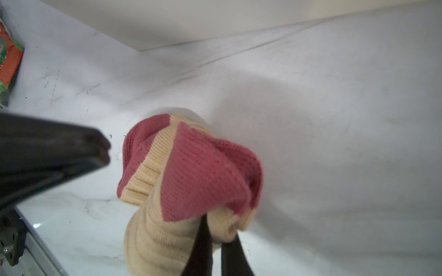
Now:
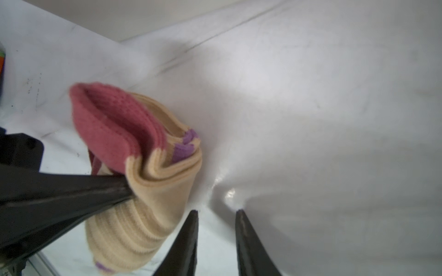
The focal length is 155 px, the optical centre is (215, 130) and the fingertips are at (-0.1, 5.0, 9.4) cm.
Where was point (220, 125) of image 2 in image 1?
[226, 132]
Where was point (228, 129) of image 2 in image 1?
[232, 136]
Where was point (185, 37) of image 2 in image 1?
[200, 54]
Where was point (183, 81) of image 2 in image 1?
[195, 92]
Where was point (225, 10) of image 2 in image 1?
[237, 36]
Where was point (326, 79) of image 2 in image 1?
[318, 102]
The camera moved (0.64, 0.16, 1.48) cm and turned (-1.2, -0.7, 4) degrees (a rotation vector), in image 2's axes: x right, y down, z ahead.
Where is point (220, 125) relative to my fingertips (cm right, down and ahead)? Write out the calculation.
Same point in image 1: (226, 132)
Lens distortion: small
Corrected for the turn = (226, 132) rotated by (1.2, 0.7, -4) degrees = (228, 128)
Disparity in x = 228 - 220 = 8 px, too small to triangulate
Depth ≈ 9.9 cm
Right of the camera = (x - centre x) × depth / focal length = (220 - 215) × 9.9 / 155 = 0.3 cm
Down from the camera = (y - centre y) × depth / focal length = (125 - 130) × 9.9 / 155 = -0.3 cm
Offset = (right, down, depth) - fingertips = (0.3, -0.3, 9.9) - (-0.1, 5.0, 9.4) = (0.4, -5.3, 0.5) cm
Between the fingers? no
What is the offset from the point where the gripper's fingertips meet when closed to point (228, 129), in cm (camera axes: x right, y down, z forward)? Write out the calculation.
Same point in image 1: (232, 136)
Lens distortion: small
Corrected for the turn = (232, 136) rotated by (1.2, 0.7, -4) degrees = (234, 131)
Disparity in x = 234 - 228 = 6 px, too small to triangulate
Depth ≈ 9.7 cm
Right of the camera = (x - centre x) × depth / focal length = (228 - 215) × 9.7 / 155 = 0.8 cm
Down from the camera = (y - centre y) × depth / focal length = (129 - 130) × 9.7 / 155 = -0.1 cm
Offset = (right, down, depth) - fingertips = (0.8, -0.1, 9.7) - (-0.1, 5.0, 9.4) = (0.9, -5.1, 0.3) cm
Between the fingers? no
